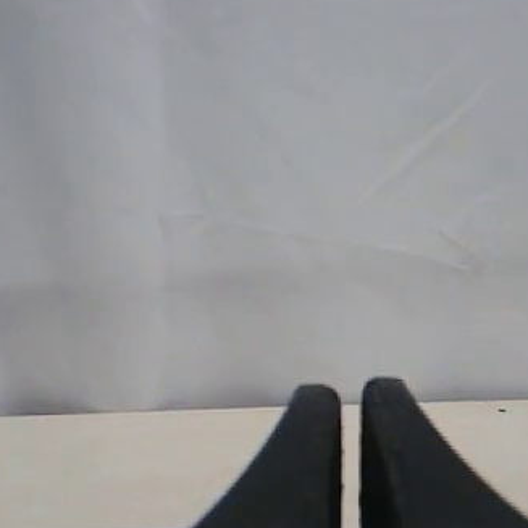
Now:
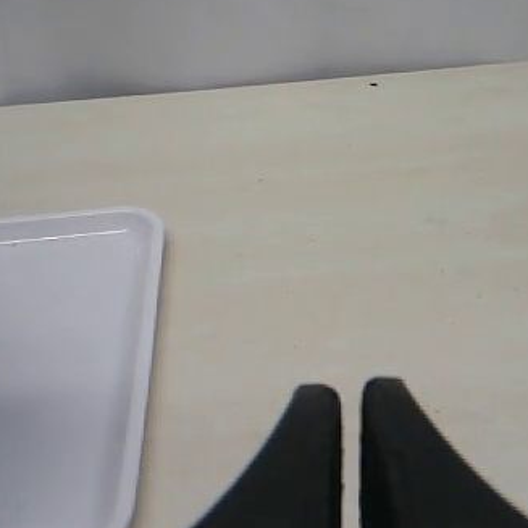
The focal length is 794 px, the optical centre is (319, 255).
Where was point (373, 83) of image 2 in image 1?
[502, 408]
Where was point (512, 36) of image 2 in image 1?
out of view
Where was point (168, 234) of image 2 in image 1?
out of view
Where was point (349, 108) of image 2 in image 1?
[478, 433]
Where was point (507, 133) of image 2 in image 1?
out of view
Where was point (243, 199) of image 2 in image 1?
hidden
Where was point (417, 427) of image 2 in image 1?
on the gripper
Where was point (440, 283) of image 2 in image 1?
out of view
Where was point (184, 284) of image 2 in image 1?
out of view
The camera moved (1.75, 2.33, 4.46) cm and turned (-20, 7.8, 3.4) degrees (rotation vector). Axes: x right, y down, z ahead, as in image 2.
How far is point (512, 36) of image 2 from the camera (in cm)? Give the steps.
Match in image 1: out of view, so can't triangulate
Estimated depth ≈ 71.1 cm
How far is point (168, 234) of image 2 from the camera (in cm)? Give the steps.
Match in image 1: out of view, so can't triangulate
Estimated depth ≈ 51.6 cm
